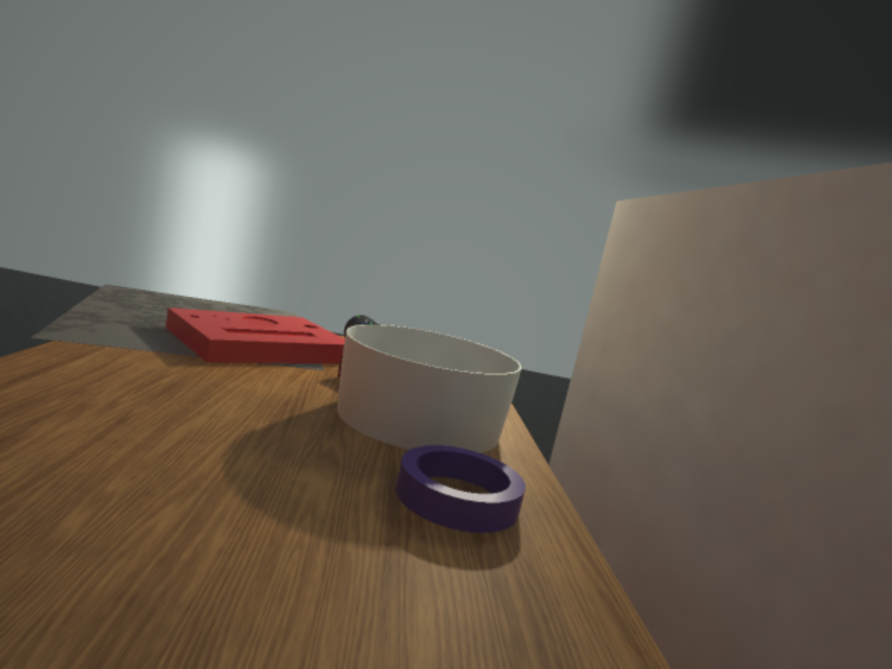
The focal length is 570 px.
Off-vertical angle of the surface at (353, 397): 4 deg
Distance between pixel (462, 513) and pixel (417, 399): 14.3 centimetres
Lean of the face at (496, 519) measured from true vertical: 0 deg
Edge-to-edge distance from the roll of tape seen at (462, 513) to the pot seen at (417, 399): 3.6 centimetres
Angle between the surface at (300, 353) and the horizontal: 90 deg
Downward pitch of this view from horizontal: 9 deg
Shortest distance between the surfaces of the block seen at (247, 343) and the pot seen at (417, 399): 11.7 centimetres
